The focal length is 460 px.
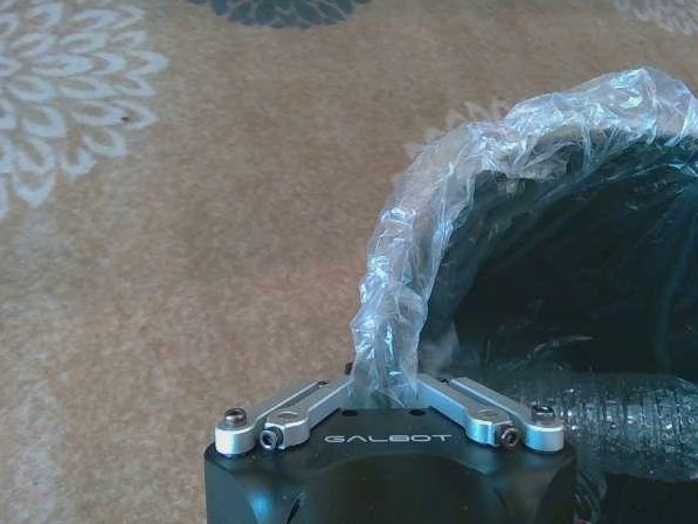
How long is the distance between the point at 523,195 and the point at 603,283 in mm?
91

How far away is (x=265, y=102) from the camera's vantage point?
1.985 feet

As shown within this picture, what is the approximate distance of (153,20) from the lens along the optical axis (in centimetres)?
63.4

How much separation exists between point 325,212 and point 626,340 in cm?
36.0

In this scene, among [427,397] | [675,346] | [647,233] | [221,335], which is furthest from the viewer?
[221,335]

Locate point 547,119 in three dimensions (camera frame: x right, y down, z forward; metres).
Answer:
(0.078, -0.056, 0.180)

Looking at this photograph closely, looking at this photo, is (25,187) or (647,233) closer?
(647,233)

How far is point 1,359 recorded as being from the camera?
0.410m

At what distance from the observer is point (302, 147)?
1.910 feet

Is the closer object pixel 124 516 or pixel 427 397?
pixel 427 397

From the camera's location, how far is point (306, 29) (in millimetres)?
684

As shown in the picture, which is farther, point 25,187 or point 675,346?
point 25,187

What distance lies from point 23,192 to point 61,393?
225 millimetres

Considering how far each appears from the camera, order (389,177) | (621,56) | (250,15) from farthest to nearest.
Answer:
(621,56), (250,15), (389,177)

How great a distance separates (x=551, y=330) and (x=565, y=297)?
0.071 ft

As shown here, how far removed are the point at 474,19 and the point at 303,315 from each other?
0.609 metres

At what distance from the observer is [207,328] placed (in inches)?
18.02

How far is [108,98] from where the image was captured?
22.08 inches

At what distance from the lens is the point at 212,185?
0.534 metres

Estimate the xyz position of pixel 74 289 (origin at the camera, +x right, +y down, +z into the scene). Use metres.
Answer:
(-0.270, 0.027, 0.450)

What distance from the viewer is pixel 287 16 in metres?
0.689

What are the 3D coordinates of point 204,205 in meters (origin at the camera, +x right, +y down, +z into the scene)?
(-0.163, -0.064, 0.520)

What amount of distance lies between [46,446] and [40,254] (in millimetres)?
187
